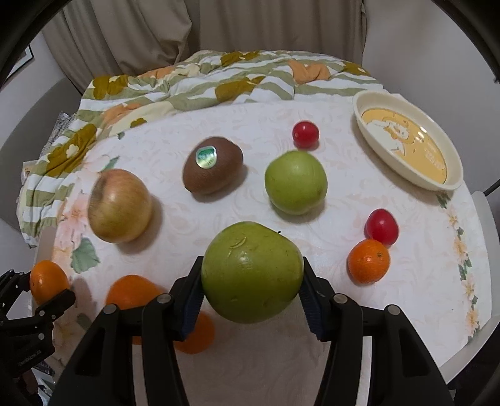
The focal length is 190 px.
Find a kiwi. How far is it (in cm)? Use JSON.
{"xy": [212, 170], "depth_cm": 16.0}
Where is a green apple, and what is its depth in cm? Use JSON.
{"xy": [252, 270], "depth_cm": 8.0}
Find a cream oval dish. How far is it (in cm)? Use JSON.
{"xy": [406, 144], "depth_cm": 19.6}
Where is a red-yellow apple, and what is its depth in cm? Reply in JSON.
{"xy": [120, 206], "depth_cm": 13.1}
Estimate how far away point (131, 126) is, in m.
0.544
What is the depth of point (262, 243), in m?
0.086
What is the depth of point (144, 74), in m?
0.698
